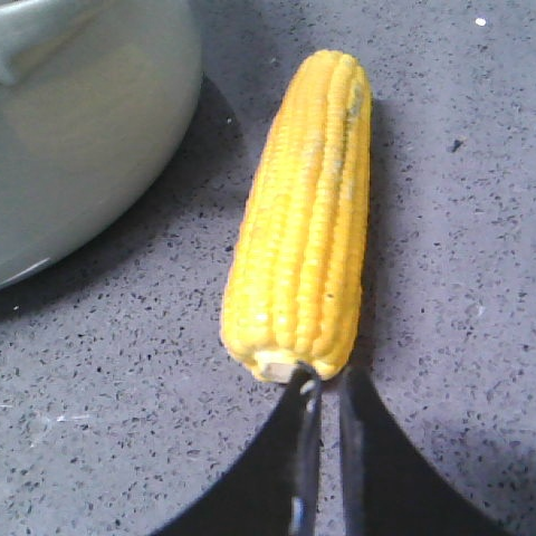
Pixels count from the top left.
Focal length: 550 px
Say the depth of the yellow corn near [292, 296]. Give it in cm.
17.8
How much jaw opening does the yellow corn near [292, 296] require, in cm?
4.7
